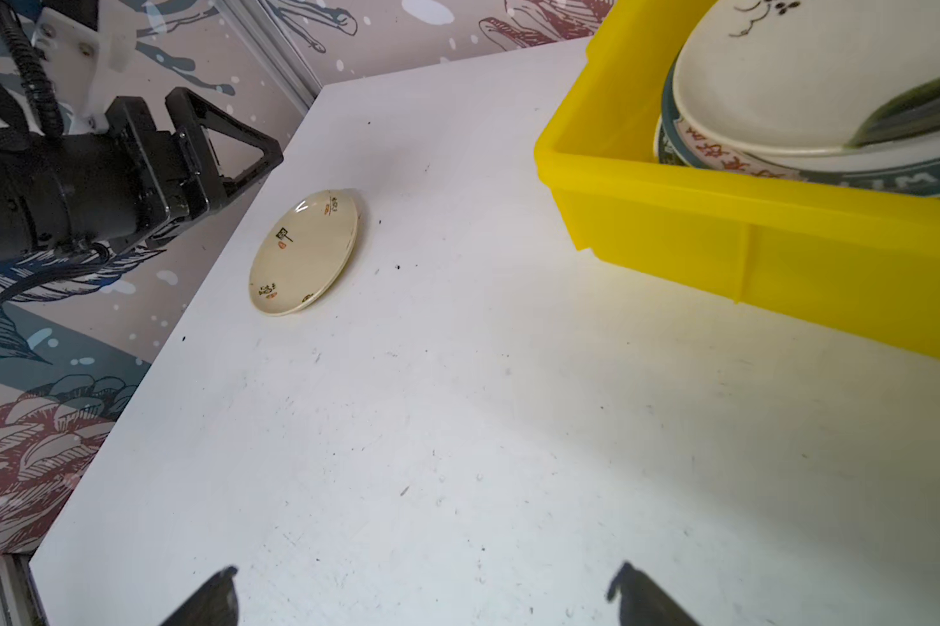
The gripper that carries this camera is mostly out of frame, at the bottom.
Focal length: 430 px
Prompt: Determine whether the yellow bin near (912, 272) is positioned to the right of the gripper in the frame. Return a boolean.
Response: true

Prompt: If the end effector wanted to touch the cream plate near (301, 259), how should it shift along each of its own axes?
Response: left by 14.4cm, down by 4.3cm, forward by 40.5cm

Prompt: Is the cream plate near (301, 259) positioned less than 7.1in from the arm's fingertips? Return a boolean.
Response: false

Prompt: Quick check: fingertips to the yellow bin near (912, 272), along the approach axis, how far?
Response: roughly 9.4cm

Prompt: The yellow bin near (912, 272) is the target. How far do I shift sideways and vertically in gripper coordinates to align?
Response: right by 18.1cm, up by 4.0cm

